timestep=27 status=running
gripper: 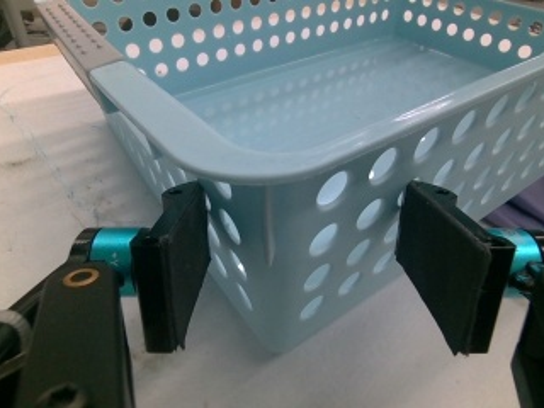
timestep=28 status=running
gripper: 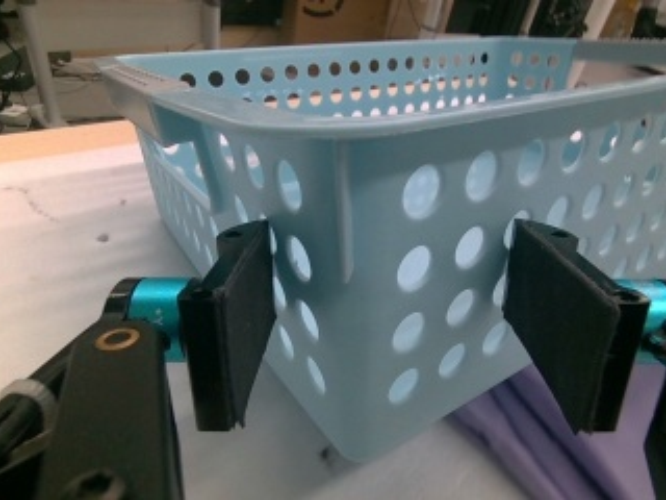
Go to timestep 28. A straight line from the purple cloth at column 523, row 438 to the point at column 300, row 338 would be 114 mm long.
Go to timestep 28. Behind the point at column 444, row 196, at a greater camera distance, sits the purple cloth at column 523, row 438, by 85 mm.
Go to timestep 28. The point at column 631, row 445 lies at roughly 168 mm from the camera.
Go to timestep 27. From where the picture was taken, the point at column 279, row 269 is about 90 mm away.
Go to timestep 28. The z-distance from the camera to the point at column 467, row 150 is 85 mm.
